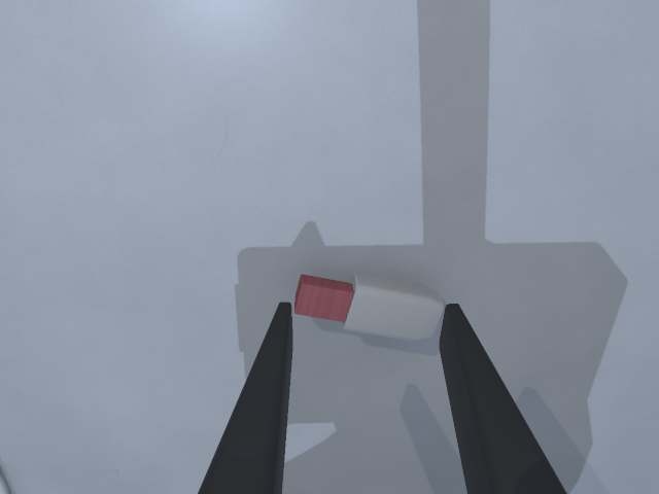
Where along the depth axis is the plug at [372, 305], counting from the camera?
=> 19cm
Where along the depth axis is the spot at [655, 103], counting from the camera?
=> 18cm
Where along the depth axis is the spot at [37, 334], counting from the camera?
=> 20cm
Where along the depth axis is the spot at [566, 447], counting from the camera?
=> 25cm
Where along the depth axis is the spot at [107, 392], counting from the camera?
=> 22cm
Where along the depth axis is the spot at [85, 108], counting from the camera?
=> 17cm
